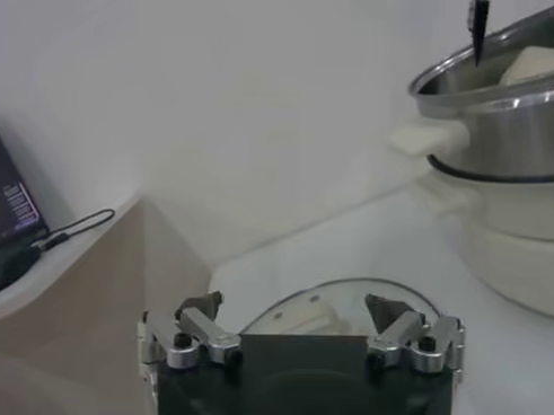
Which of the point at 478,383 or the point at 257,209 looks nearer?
the point at 478,383

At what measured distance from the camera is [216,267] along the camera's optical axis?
0.76 metres

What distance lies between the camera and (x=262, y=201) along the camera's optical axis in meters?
0.70

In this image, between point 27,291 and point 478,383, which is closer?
point 478,383

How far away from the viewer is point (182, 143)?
66.7cm

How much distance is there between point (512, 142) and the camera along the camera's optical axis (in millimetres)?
262

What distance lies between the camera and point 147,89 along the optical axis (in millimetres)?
635

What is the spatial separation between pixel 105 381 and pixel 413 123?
0.90 meters

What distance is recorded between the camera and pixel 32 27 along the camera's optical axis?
1.981 feet

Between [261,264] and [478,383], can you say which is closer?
[478,383]

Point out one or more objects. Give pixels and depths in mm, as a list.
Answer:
- steamer [533,103]: 239 mm

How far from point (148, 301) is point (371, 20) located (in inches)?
27.08

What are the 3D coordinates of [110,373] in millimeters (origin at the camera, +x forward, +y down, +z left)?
(862, 388, 390)

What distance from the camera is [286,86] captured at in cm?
62.4

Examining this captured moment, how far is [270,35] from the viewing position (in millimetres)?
595

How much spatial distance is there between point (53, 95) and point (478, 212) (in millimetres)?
679

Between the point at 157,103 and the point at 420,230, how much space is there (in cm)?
47.9

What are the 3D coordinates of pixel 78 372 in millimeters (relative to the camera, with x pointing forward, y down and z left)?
(863, 386, 465)
